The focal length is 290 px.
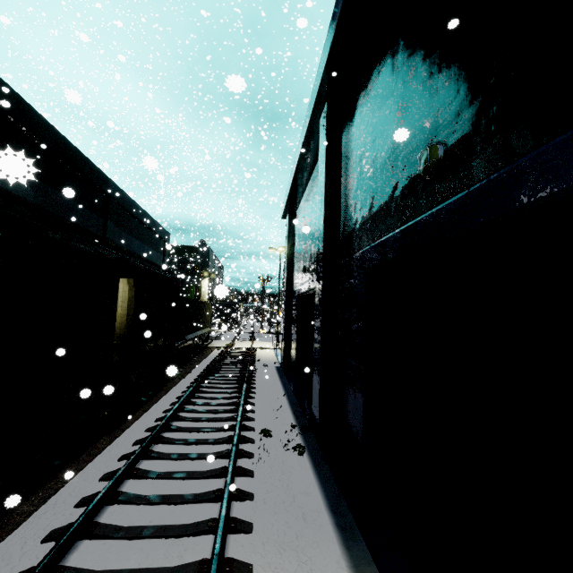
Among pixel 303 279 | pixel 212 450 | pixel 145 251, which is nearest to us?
pixel 212 450

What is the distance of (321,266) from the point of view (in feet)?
27.4

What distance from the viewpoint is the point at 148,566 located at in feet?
12.5

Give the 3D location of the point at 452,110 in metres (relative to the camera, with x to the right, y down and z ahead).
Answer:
(2.12, -2.24, 3.65)

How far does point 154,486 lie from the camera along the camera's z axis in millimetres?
5523

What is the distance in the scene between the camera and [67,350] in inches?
245

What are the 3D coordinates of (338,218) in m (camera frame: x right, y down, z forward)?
(1.54, -2.01, 8.42)

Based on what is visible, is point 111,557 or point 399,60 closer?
point 111,557

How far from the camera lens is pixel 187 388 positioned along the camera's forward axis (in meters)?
12.5

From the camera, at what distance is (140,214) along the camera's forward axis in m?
21.4

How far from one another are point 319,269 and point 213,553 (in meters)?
6.65

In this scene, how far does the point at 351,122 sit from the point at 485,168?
5.77 metres

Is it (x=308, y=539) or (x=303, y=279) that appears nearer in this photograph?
(x=308, y=539)

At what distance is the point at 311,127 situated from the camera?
1004 cm

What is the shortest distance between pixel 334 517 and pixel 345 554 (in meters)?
0.76

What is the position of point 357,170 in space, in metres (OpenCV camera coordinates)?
(1.77, -2.89, 7.14)

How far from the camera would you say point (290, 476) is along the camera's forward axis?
6238mm

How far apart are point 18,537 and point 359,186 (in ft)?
29.2

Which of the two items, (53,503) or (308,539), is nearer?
(308,539)

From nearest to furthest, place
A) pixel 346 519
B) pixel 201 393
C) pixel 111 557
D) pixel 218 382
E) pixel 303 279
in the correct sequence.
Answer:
1. pixel 111 557
2. pixel 346 519
3. pixel 201 393
4. pixel 218 382
5. pixel 303 279

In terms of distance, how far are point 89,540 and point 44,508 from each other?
1596mm

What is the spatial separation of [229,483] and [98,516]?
2.11 metres

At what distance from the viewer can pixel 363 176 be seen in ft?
22.1
